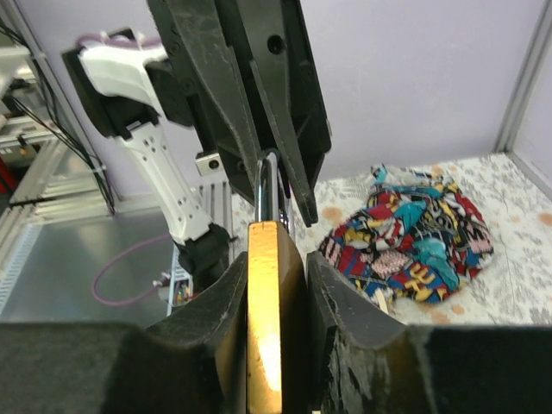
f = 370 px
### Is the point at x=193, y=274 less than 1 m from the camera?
yes

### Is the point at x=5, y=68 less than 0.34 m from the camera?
no

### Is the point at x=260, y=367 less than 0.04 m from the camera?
no

